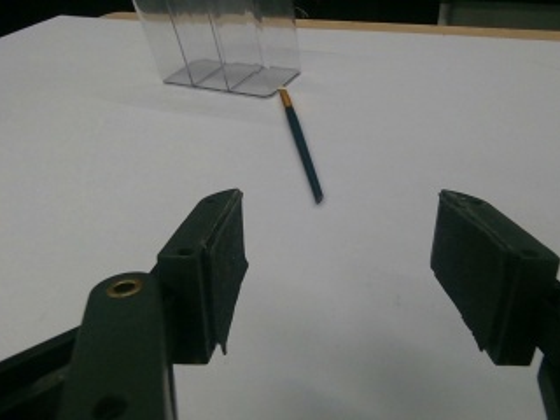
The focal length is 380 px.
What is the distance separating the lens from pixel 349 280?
0.175m

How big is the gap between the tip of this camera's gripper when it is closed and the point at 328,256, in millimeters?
79

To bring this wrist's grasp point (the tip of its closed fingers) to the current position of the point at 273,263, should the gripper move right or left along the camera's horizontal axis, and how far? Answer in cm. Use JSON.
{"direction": "left", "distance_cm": 2.0}

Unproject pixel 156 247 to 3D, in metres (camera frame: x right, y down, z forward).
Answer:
(-0.066, 0.020, 0.211)

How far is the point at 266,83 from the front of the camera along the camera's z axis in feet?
1.018

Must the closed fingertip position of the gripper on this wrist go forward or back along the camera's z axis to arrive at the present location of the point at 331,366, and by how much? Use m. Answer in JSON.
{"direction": "forward", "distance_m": 0.036}

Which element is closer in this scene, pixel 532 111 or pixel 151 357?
pixel 151 357

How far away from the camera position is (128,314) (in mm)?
65

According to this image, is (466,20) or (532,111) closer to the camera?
(532,111)

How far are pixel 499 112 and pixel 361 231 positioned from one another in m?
0.153

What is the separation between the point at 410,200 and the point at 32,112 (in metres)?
0.352

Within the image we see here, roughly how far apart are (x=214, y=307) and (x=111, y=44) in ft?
1.681

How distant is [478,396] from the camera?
0.426 feet

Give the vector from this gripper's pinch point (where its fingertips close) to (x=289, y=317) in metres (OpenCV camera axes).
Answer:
(-0.013, 0.040, 0.055)

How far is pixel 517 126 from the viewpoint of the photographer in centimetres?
24.3

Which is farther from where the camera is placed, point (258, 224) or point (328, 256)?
point (258, 224)

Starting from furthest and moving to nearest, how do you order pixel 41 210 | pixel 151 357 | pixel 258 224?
pixel 41 210 > pixel 258 224 > pixel 151 357

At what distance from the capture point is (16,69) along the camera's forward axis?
46.6 centimetres

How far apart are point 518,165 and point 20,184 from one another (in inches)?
12.96

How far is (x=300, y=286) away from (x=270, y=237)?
0.120ft

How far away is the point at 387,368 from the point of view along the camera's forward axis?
143 millimetres

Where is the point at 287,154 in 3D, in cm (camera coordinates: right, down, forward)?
(0.6, -3.7, 25.8)

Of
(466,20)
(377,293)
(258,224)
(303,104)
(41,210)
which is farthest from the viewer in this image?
(466,20)

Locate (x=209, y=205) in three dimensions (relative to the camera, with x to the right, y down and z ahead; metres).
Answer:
(-0.017, -0.001, 0.095)

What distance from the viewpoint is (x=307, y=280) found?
0.179 m

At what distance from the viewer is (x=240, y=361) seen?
0.155m

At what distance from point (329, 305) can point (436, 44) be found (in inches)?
12.25
